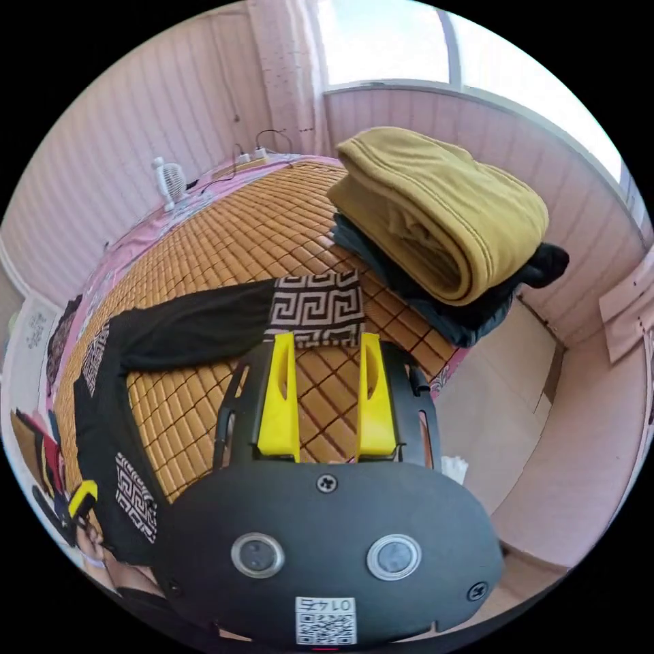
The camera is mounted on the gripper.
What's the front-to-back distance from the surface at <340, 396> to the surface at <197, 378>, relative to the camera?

The depth of the surface at <197, 378> exceeds that of the surface at <340, 396> by 3.4 centimetres.

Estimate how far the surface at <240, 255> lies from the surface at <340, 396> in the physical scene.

A string stretched from the surface at <340, 396> to the surface at <240, 255> would measure 31.7 centimetres.

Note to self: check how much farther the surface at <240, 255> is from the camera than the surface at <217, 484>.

Relative to the surface at <217, 484>, the surface at <240, 255> is further back by 29.7 centimetres.

